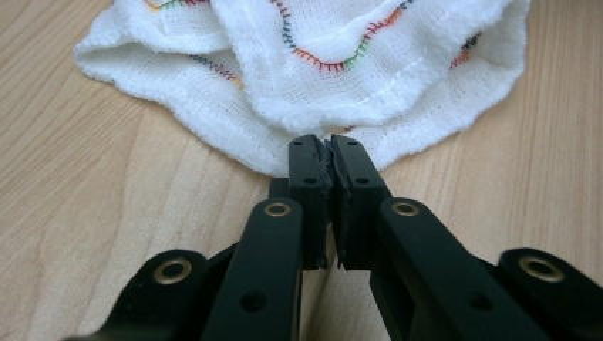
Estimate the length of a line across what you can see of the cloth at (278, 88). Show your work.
Actual span ≈ 15.8 cm
Edges: (120, 88), (509, 88)
Span in the image = 509 - 120 = 389 px
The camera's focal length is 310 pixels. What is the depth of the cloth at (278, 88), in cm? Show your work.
Distance = focal length · actual span / span in the image = 310 · 15.8 / 389 = 12.6 cm
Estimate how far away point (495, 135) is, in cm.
12.5
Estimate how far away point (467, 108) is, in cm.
12.3
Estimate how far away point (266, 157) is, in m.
0.109
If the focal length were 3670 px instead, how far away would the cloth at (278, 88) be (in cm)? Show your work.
Distance = focal length · actual span / span in the image = 3670 · 15.8 / 389 = 149.1 cm
